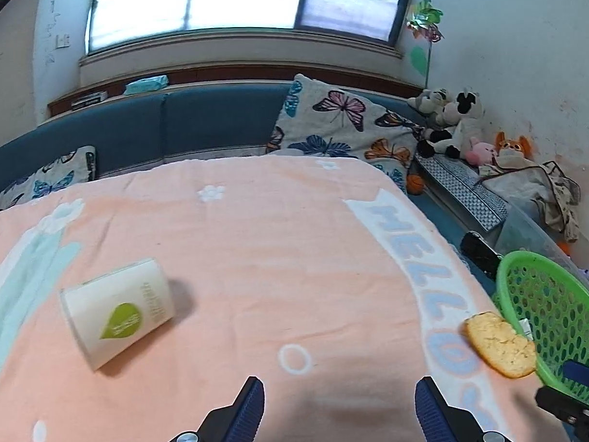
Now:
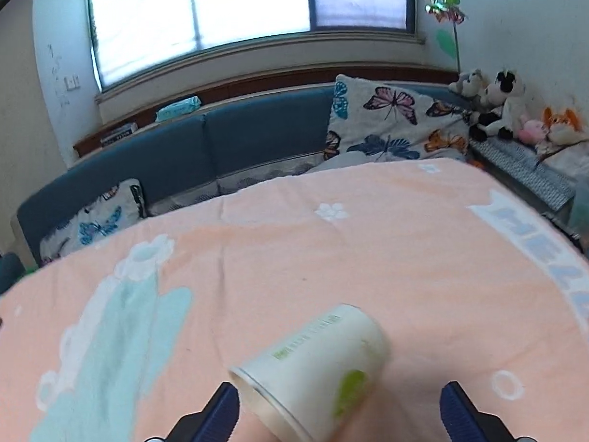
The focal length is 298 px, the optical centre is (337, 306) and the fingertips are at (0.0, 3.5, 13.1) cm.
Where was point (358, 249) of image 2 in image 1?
[213, 224]
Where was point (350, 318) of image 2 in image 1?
[142, 266]
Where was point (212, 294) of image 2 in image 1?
[92, 249]
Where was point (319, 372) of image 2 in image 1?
[99, 299]
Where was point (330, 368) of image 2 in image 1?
[107, 297]
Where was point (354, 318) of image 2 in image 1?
[146, 266]
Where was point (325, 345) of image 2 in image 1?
[113, 280]
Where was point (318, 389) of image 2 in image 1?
[95, 312]
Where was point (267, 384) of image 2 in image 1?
[70, 304]
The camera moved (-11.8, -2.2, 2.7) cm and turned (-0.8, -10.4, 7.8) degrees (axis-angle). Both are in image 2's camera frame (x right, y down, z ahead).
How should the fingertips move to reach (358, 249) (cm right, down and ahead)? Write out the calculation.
Match in image 1: (213, 224)
Lens distortion: too large to triangulate
Depth by eye: about 30.5 cm
Right of the camera = (x - centre x) * depth / focal length = (358 - 337) * 30.5 / 298 = 2.1 cm
Down from the camera = (y - centre y) * depth / focal length = (249 - 306) * 30.5 / 298 = -5.8 cm
From the fingertips = (right, down, depth) - fingertips = (2.1, -5.8, 30.5) - (0.0, 3.5, 13.1) = (2.1, -9.3, 17.4) cm
Is that point where the fingertips would close? no
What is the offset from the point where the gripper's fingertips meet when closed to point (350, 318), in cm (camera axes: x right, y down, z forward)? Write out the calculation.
Match in image 1: (142, 266)
Lens distortion: too large to triangulate
Depth by eye: about 18.0 cm
Right of the camera = (x - centre x) * depth / focal length = (350 - 337) * 18.0 / 298 = 0.8 cm
Down from the camera = (y - centre y) * depth / focal length = (318 - 306) * 18.0 / 298 = 0.7 cm
From the fingertips = (right, down, depth) - fingertips = (0.8, 0.7, 18.0) - (0.0, 3.5, 13.1) = (0.8, -2.8, 4.9) cm
Is that point where the fingertips would close? no
